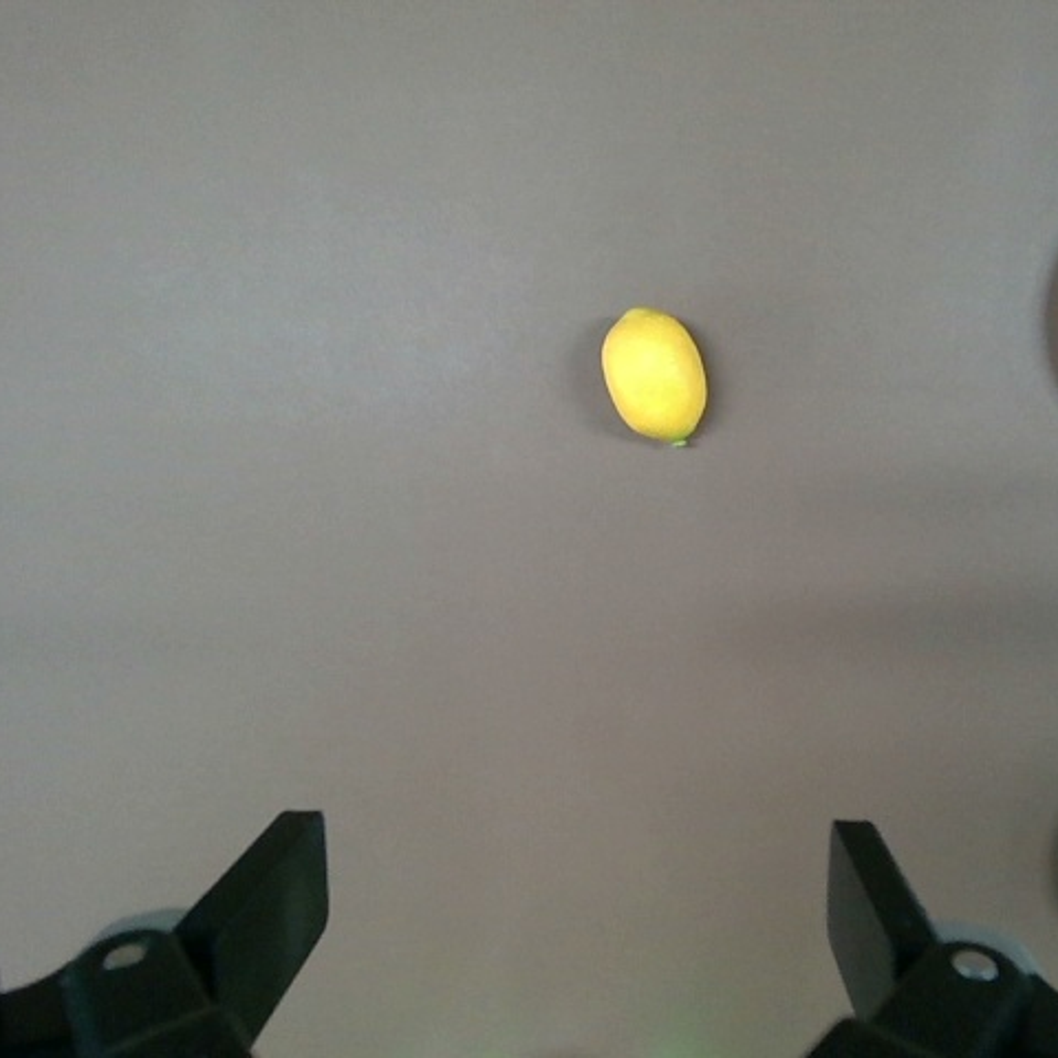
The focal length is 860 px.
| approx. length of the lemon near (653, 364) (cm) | 9.3 |
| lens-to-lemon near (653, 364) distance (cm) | 52.7 |
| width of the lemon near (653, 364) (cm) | 6.1 |
